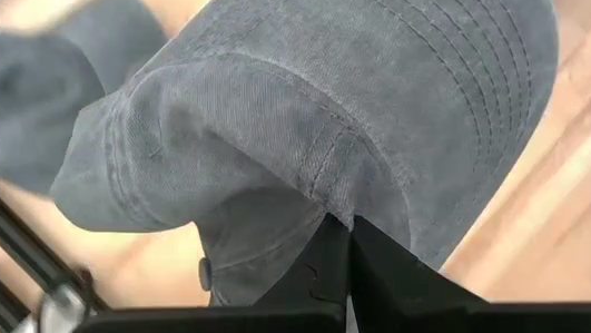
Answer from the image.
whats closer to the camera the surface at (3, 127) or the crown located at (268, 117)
The crown located at (268, 117)
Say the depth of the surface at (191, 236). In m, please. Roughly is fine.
0.36 metres
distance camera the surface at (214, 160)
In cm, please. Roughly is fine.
11 centimetres
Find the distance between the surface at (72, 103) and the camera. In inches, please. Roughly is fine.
13 inches
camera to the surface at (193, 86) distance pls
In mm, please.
105 millimetres
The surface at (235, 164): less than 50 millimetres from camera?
No
